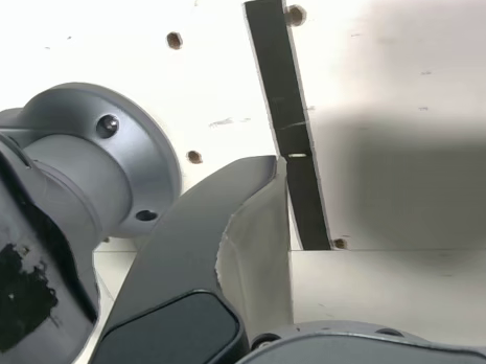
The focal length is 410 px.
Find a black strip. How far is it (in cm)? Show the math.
Location: (274, 46)
Edge pixels: (273, 128), (306, 122)
Span in pixels = √((306 − 273)² + (128 − 122)²) = 34 px
True span ≈ 1.8 cm
Distance = focal length × true span / span in pixels = 410 × 1.8 / 34 = 21.7 cm
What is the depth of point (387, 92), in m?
0.20
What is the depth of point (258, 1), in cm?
18.8
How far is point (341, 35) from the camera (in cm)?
18.8
